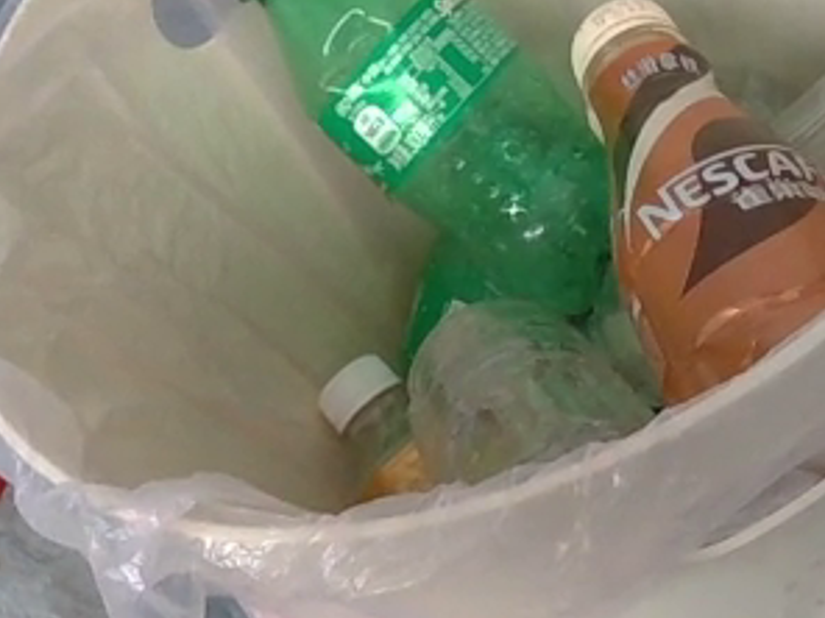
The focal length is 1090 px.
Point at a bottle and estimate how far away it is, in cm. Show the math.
Pixel: (413, 82)
Opposite edges: (353, 160), (493, 21)
Apparent size = sqrt((493 - 353)**2 + (160 - 21)**2) = 197 px
Real size ~ 5.8 cm
Depth = focal length * real size / apparent size = 1090 * 5.8 / 197 = 32.1 cm
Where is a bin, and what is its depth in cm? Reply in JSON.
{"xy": [160, 260], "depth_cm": 33.6}
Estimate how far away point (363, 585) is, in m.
0.168
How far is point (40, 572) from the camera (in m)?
0.622
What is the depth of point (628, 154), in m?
0.284
